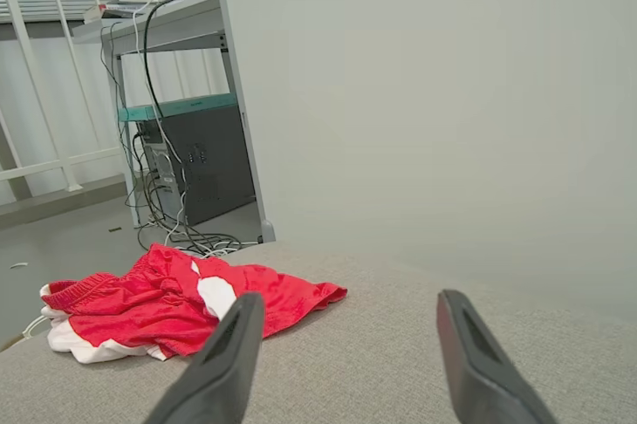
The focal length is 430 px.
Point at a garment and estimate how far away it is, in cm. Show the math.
Pixel: (140, 313)
Edges: (51, 325), (288, 274)
Size in the image = √((288 - 51)² + (325 - 274)²) = 242 px
Actual size ≈ 24.8 cm
Distance = focal length × actual size / size in the image = 430 × 24.8 / 242 = 44.1 cm
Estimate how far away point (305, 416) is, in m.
0.282
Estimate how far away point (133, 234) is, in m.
1.930
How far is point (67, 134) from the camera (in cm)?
230.1
